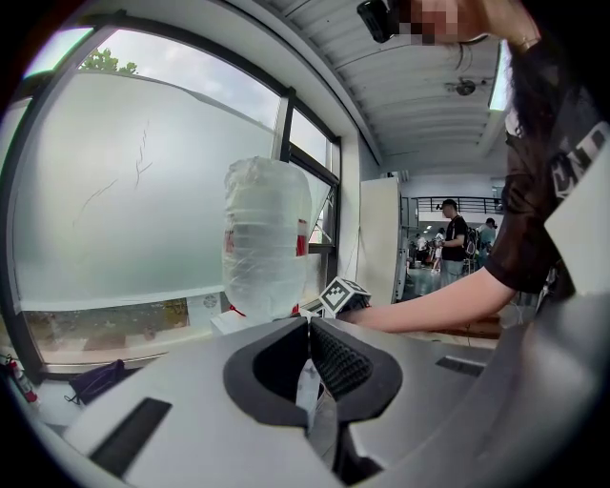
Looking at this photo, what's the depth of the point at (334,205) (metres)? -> 1.72 m, roughly.
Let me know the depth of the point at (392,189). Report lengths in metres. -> The depth is 1.33 m.
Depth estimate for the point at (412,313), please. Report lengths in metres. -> Maybe 0.22 m.
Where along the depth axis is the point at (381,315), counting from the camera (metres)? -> Maybe 0.25 m.
